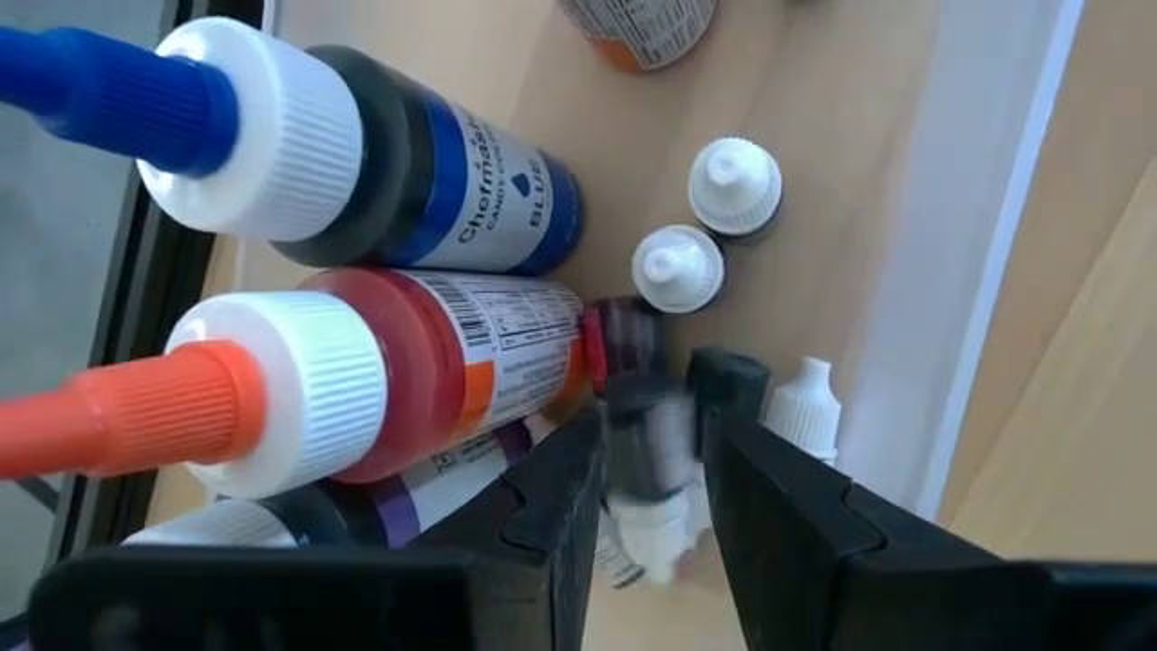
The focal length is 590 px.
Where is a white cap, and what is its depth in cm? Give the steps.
Pixel: (275, 196)
Edges: (237, 234), (269, 36)
Size in the image = sqrt((269 - 237)^2 + (234 - 36)^2) = 201 px
Physical size: about 2.6 cm
Distance from the camera = focal length * physical size / size in the image = 590 * 2.6 / 201 = 7.6 cm
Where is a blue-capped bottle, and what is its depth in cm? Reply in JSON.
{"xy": [302, 152], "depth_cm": 7.3}
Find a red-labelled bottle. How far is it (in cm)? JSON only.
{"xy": [476, 333], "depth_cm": 10.3}
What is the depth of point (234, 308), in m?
0.076
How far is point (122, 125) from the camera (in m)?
0.063
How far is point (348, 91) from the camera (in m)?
0.083
